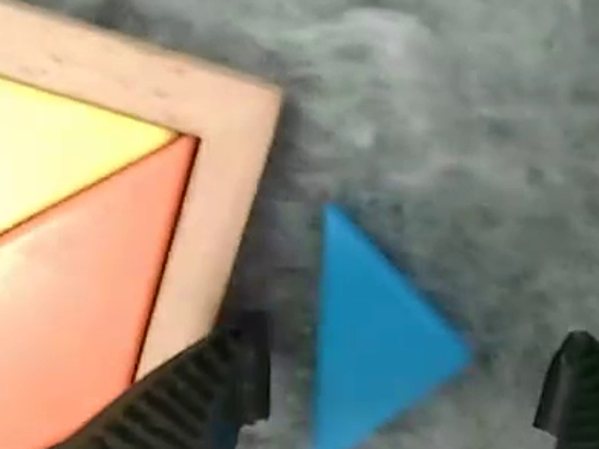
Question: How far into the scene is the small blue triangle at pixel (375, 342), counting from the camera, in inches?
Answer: It's roughly 4.7 in from the lens.

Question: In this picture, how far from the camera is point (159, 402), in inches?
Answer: Somewhere near 3.9 in.

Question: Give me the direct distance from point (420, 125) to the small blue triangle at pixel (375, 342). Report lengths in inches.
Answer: Somewhere around 1.5 in.

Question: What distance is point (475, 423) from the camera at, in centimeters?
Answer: Approximately 12.8 cm.

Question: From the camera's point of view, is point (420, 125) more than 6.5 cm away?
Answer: yes

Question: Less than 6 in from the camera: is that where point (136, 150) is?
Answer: yes

